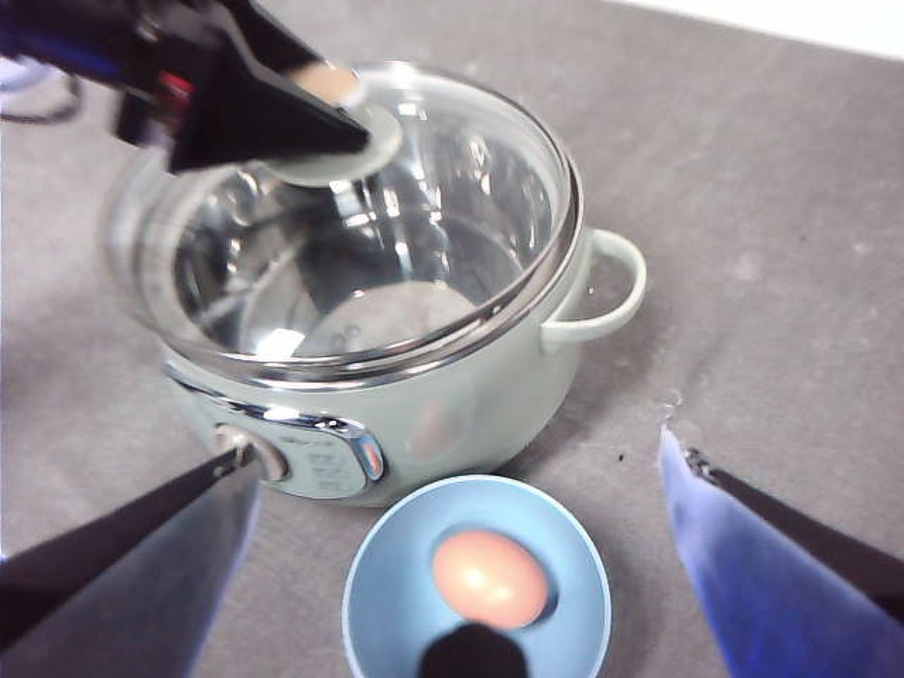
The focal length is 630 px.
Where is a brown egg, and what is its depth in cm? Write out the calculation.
Position in the image: (490, 577)
Edge pixels: (436, 550), (542, 609)
Size in pixels = √((542 − 436)² + (609 − 550)²) = 121 px
Actual size ≈ 6.1 cm
Depth = focal length × actual size ÷ size in pixels = 630 × 6.1 ÷ 121 = 31.8 cm
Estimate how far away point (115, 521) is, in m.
0.075
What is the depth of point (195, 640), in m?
0.062
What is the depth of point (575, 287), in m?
0.312
